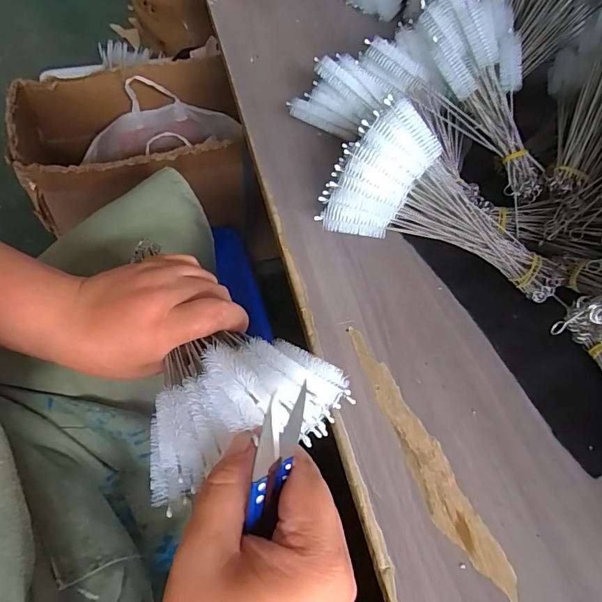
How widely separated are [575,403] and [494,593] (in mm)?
149

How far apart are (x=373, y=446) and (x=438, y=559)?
0.075m

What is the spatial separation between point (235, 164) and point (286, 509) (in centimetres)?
75.2

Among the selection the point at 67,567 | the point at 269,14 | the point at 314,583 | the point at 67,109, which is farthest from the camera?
the point at 67,109

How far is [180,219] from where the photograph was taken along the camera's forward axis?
0.451 metres

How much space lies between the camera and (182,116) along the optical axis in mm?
1024

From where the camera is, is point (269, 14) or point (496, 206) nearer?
point (496, 206)

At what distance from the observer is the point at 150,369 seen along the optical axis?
0.297 m

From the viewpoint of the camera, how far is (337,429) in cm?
29.8

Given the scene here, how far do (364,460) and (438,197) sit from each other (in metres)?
0.212

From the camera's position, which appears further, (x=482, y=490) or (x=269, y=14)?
(x=269, y=14)

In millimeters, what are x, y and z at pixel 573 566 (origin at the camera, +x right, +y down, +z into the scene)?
(167, 163, 266)

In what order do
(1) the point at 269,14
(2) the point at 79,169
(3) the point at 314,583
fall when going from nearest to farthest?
(3) the point at 314,583
(1) the point at 269,14
(2) the point at 79,169

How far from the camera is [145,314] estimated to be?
27.5 cm

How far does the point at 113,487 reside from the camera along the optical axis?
38.4cm

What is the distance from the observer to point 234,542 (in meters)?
0.182

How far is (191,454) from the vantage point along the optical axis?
0.236 meters

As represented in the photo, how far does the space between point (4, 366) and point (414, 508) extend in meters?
0.339

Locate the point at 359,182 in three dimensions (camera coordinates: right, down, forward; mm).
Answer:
(46, -92, 338)

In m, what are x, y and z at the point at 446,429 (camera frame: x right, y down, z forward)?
(0.104, 0.092, 0.309)

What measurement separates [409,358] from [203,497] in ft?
0.649

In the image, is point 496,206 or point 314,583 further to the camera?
point 496,206

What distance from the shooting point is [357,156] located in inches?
12.95
